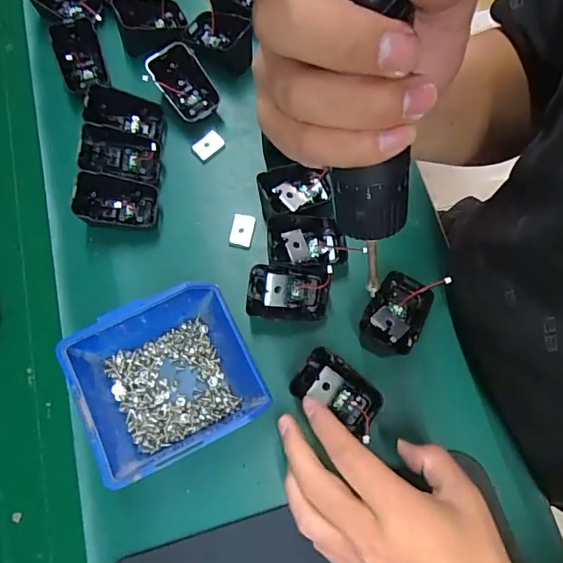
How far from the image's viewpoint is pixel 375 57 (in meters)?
0.143

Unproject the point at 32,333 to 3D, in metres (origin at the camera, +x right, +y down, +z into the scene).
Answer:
(-0.220, 0.046, 0.410)

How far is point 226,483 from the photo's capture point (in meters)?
0.364

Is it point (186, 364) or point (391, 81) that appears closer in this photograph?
point (391, 81)

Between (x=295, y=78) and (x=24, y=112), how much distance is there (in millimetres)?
428

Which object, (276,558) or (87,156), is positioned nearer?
(276,558)

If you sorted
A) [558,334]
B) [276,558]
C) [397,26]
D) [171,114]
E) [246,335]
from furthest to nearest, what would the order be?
[171,114] > [246,335] > [276,558] > [558,334] > [397,26]

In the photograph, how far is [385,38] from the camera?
141 mm

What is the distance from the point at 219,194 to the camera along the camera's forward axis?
1.438ft

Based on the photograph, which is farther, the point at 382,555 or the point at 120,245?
the point at 120,245

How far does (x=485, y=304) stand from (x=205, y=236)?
243 mm

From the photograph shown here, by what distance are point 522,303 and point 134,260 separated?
31.8 centimetres

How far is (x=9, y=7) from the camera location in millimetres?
497

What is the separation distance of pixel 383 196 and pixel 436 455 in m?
0.184

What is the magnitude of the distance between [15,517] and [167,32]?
455 millimetres

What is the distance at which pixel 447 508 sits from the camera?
259 mm

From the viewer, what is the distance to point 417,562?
0.796ft

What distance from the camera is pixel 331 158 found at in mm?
176

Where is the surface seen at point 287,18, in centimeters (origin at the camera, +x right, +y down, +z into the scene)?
(0.2, -8.0, 14.2)

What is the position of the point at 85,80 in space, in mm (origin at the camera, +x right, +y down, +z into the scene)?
(-194, -198, 460)

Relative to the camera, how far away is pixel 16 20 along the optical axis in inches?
19.34

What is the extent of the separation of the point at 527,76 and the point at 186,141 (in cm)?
29.0

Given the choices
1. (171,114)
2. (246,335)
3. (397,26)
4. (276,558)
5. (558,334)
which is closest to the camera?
(397,26)
